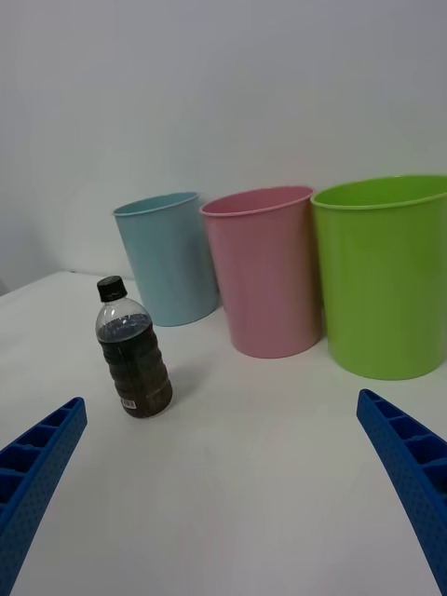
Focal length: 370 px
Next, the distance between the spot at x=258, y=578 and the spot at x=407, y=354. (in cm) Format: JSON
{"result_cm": 28.8}
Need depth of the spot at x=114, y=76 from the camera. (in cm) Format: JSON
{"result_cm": 71.3}
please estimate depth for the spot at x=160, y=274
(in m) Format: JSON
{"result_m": 0.645}
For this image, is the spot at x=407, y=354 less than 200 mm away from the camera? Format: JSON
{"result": false}
